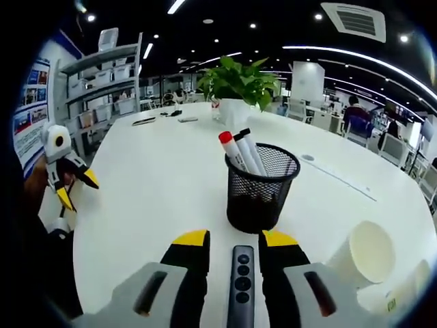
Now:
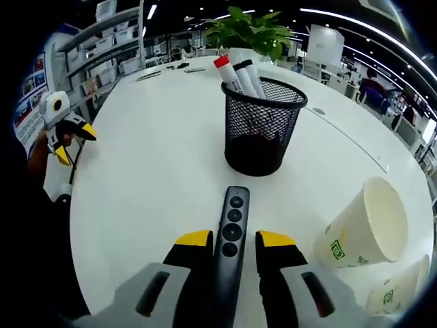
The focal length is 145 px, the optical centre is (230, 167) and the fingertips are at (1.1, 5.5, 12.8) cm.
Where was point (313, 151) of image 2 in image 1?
[307, 201]
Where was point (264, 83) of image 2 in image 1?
[260, 149]
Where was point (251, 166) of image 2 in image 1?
[252, 225]
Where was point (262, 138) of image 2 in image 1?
[261, 201]
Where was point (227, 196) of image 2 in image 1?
[235, 254]
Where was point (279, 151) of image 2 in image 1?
[276, 212]
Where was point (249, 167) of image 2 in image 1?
[249, 225]
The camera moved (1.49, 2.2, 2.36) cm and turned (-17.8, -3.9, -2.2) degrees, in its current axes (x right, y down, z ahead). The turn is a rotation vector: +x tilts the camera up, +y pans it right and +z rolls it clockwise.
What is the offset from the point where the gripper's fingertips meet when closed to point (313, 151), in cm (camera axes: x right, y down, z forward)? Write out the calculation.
Same point in image 1: (307, 201)
Lens distortion: too large to triangulate
Estimated depth ~ 21.4 cm
Right of the camera ~ 14.1 cm
Down from the camera ~ -2.7 cm
From the fingertips = (right, down, depth) - fingertips = (14.1, -2.7, 21.4) - (1.1, 5.5, 12.8) = (13.0, -8.2, 8.6) cm
Between the fingers? no
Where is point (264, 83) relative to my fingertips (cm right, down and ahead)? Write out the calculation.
Same point in image 1: (260, 149)
Lens distortion: too large to triangulate
Estimated depth ~ 15.7 cm
Right of the camera ~ 4.3 cm
Down from the camera ~ -10.6 cm
From the fingertips = (right, down, depth) - fingertips = (4.3, -10.6, 15.7) - (1.1, 5.5, 12.8) = (3.2, -16.1, 2.9) cm
Between the fingers? no
